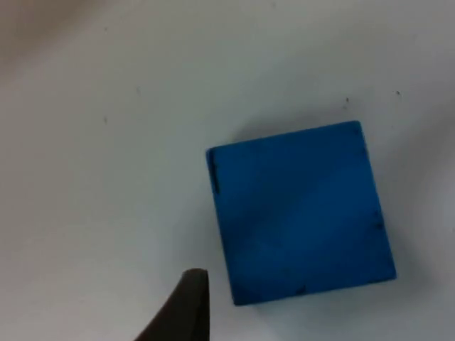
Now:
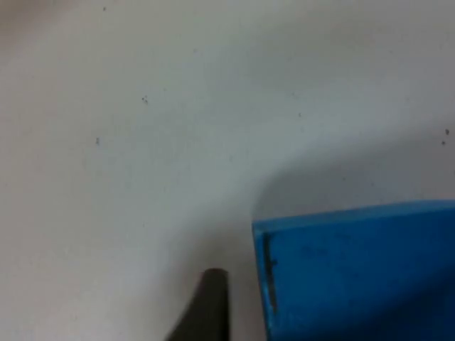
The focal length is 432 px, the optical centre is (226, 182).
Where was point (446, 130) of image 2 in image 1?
[349, 100]
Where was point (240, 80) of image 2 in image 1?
[207, 73]
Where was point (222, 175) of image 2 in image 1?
[197, 138]
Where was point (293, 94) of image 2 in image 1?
[243, 81]
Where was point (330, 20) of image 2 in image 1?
[266, 30]
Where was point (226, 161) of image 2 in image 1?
[199, 129]
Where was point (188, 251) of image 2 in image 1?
[175, 191]
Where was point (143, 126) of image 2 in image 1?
[141, 107]
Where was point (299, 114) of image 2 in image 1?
[248, 95]
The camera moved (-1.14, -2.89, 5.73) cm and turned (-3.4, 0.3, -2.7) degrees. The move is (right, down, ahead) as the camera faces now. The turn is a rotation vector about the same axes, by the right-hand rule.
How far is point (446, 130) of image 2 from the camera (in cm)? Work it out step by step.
In image 1: (349, 100)
Lens distortion: small
Without the rotation = (349, 100) rotated by (3.4, -0.3, 2.7) degrees = (352, 79)
Disparity in x = 352 - 446 = -94 px
Pixels from centre = 352 - 226 = 126 px
Depth = (focal length * move right - pixels from centre * move ahead) / disparity = (432 * (-1.14) - 126 * 5.73) / (-94) = (-492.48 - 721.98) / (-94) = -1214.46 / (-94) = 12.9 cm
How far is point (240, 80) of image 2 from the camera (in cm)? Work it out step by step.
In image 1: (207, 73)
Lens distortion: small
Without the rotation = (207, 73) rotated by (3.4, -0.3, 2.7) degrees = (210, 44)
Disparity in y = 44 - 80 = -36 px
Pixels from centre = 44 - 182 = -138 px
Depth = (focal length * move down - pixels from centre * move ahead) / disparity = (432 * (-2.89) - (-138) * 5.73) / (-36) = (-1248.48 - (-790.74)) / (-36) = -457.74 / (-36) = 12.7 cm
